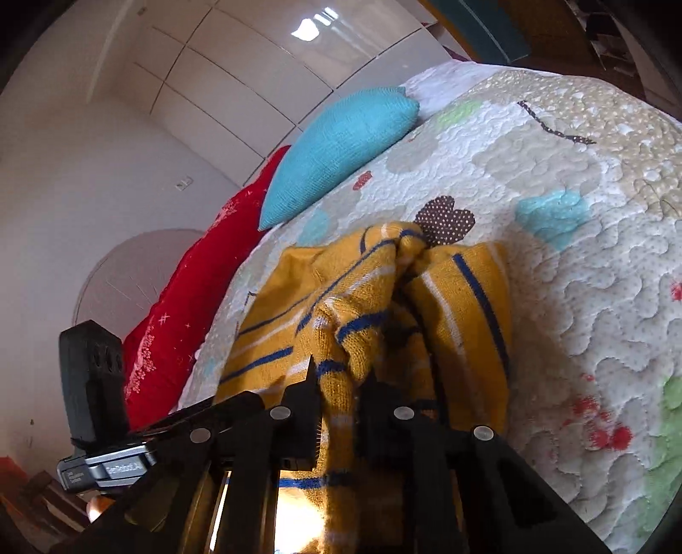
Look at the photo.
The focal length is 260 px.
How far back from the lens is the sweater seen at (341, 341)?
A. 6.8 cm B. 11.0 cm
B. 11.0 cm
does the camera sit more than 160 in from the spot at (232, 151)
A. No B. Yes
A. No
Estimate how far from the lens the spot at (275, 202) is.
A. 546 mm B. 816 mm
A. 546 mm
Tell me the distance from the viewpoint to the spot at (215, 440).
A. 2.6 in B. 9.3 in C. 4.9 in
A. 2.6 in
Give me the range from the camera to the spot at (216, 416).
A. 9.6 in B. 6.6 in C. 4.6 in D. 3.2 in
C. 4.6 in
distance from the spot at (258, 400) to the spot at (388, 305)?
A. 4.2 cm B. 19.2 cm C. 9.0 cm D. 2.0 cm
C. 9.0 cm
